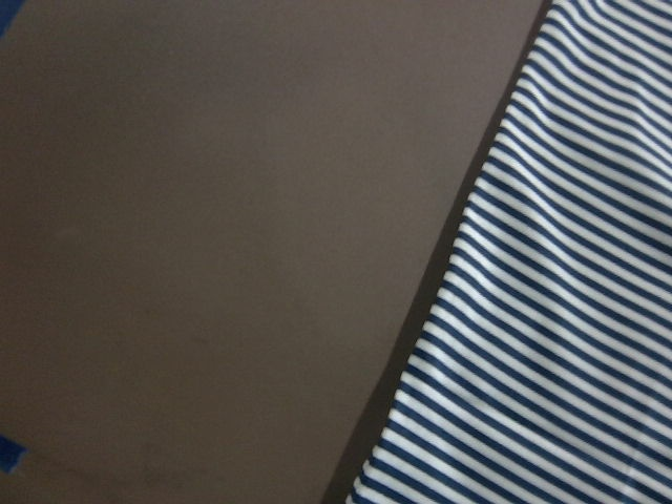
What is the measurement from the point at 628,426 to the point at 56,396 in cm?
20.5

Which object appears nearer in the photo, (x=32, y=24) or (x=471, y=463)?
(x=471, y=463)

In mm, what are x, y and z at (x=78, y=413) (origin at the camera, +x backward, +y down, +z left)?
(-173, 56, 92)

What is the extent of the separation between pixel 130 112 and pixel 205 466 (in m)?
0.13

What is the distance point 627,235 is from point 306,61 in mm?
141

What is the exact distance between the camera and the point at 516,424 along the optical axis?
173mm

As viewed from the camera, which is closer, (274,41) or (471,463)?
(471,463)

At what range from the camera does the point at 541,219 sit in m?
0.18

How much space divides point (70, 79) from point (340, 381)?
156 millimetres

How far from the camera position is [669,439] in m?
0.17

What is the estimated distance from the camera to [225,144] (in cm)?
18.7

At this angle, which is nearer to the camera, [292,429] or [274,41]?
[292,429]

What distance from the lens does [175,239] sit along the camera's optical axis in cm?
18.2

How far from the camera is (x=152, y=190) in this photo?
184 millimetres

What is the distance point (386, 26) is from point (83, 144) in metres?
0.13

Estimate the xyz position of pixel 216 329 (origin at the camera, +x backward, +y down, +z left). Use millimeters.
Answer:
(-178, 27, 43)

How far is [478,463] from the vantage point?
17.0cm

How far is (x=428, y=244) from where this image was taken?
182 mm

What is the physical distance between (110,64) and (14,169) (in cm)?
5.5

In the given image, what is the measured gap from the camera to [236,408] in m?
0.17

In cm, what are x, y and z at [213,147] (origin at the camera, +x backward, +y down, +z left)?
(-18.7, -4.1, 4.7)
